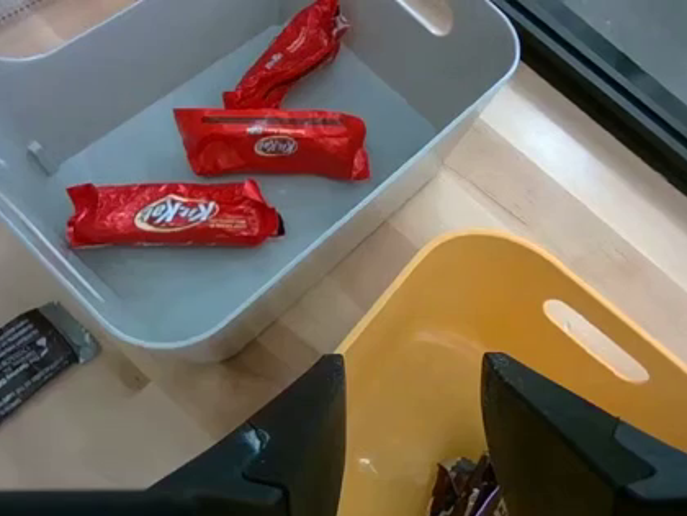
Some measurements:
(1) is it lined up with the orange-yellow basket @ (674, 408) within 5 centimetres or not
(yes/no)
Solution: no
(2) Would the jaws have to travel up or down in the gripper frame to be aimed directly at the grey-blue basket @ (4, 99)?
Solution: up
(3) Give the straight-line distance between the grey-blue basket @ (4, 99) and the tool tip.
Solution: 20.2 centimetres
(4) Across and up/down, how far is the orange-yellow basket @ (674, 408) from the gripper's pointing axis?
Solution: right by 9.9 centimetres / down by 5.2 centimetres
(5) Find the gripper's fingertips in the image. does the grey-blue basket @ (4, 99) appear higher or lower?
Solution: higher
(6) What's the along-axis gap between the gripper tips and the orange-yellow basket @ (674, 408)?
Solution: 7.1 centimetres
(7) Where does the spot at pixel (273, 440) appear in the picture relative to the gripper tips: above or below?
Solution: below
